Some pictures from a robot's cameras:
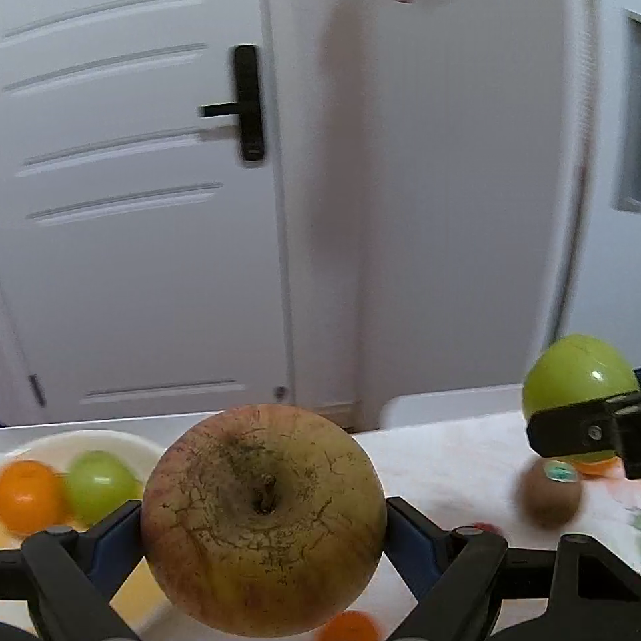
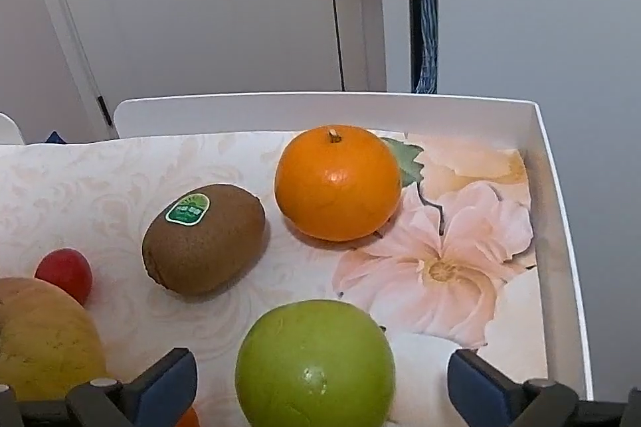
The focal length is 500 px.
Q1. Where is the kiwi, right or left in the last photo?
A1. Left

